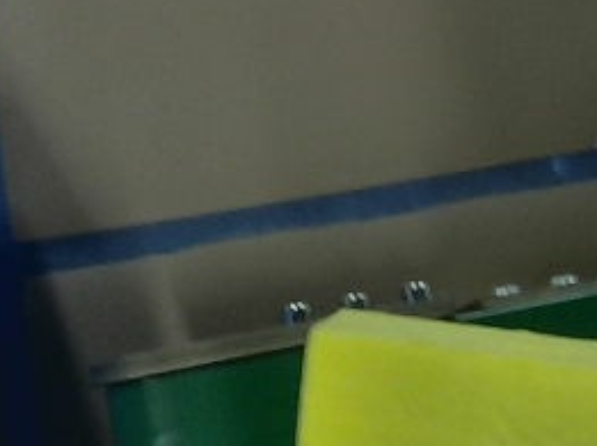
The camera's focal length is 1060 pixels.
distance from camera to point <454, 392>? Tell me briefly.
About 4.5 inches from the camera.
Distance from point <275, 60> to point <433, 394>? Tell me briefly.
Estimated: 8.9 inches.
Not the pixel distance, the real one: how far is point <531, 24> from point <454, 392>? Tell me briefly.
approx 9.5 inches
Can you see whether point <433, 394> or point <140, 351> is farther from the camera? Tell me briefly.
The farther one is point <140, 351>.
Tell me if point <586, 133> is nearer to the camera than 30 inches.
yes
What's the depth to point <531, 24>? Tell me briefly.
Looks like 13.1 inches.
camera to point <129, 67> distance pls
Tell me briefly.
Approximately 12.9 inches.
Quick one: depth of point <275, 60>? Tell me briefly.
It's about 13.0 inches away.
